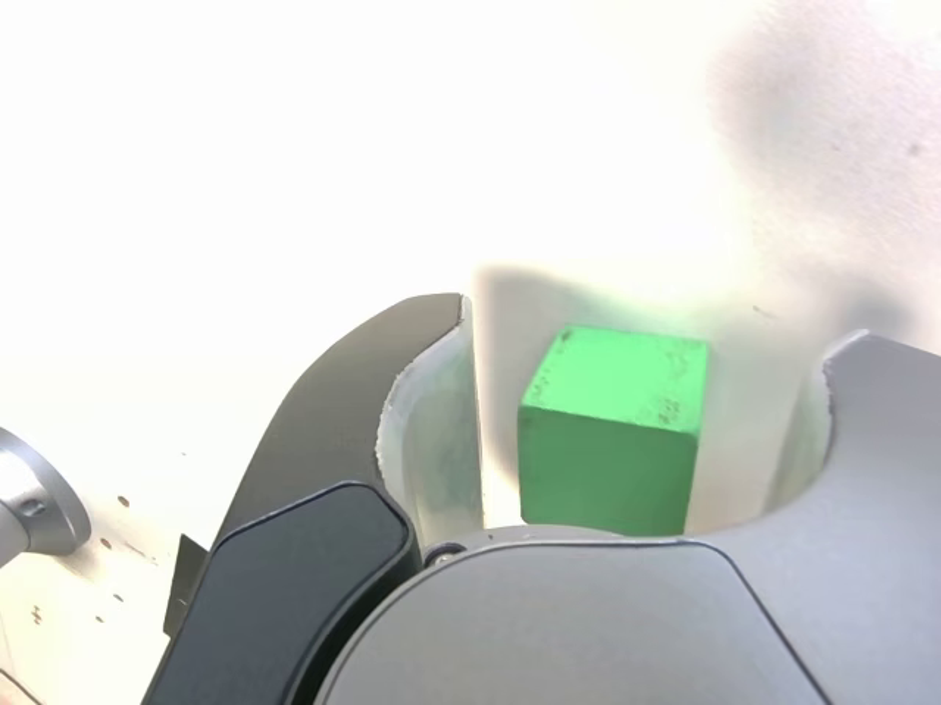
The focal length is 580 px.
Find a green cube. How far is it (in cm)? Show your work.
Location: (609, 419)
Edges: (517, 419), (697, 442)
Span in the image = √((697 − 517)² + (442 − 419)²) = 181 px
Physical span ≈ 4.0 cm
Depth = focal length × physical span / span in the image = 580 × 4.0 / 181 = 12.8 cm
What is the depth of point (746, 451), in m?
0.163
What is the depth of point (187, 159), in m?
0.189
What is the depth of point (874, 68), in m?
0.111
